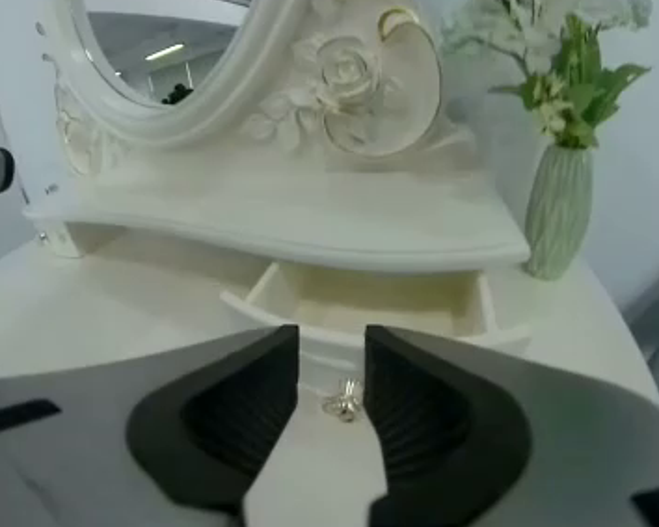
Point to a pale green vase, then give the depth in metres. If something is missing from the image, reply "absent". <559, 205>, 0.192 meters
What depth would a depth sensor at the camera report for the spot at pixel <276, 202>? 0.255 meters.
